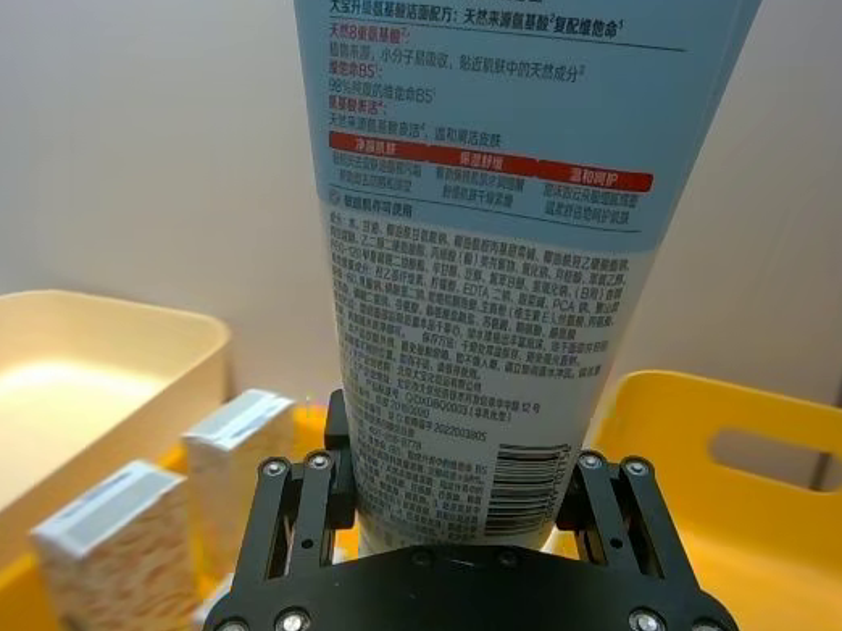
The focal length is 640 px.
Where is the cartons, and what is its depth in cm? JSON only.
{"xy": [110, 546], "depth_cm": 27.8}
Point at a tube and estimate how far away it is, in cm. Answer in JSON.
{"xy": [489, 223], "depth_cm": 10.1}
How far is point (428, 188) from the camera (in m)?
0.101
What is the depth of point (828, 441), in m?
0.384
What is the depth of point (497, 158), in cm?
9.5
